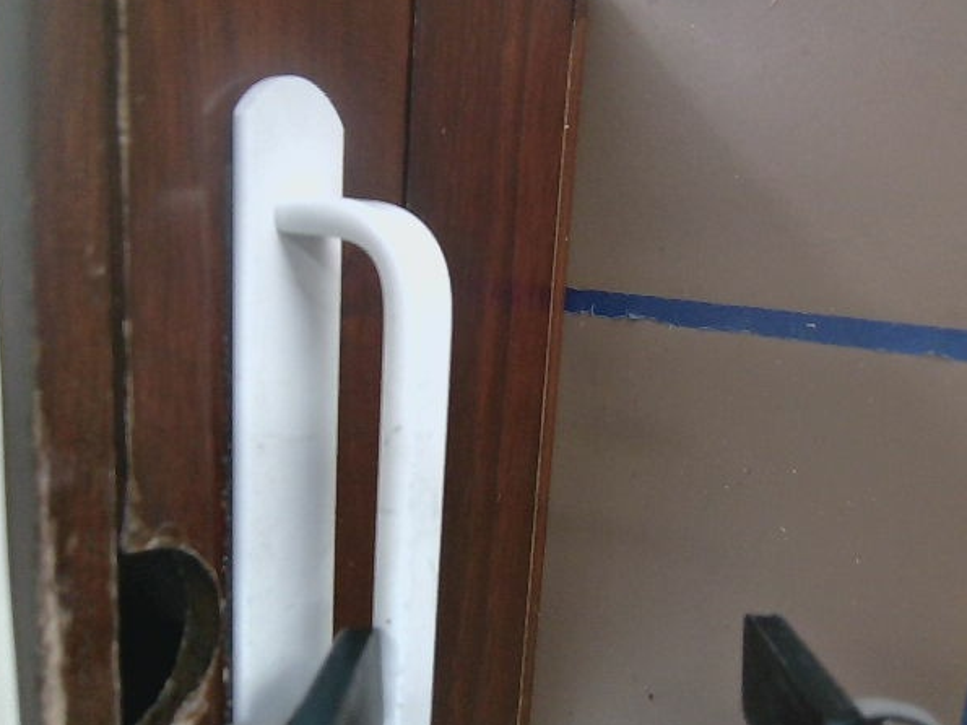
Prompt: Where does the white bar handle at column 415, row 468 sit, left or right, with respect to the gripper?
Response: The answer is left.

Prompt: Tell me the distance from the camera to the white bar handle at column 415, row 468.
Response: The depth is 13.4 cm.

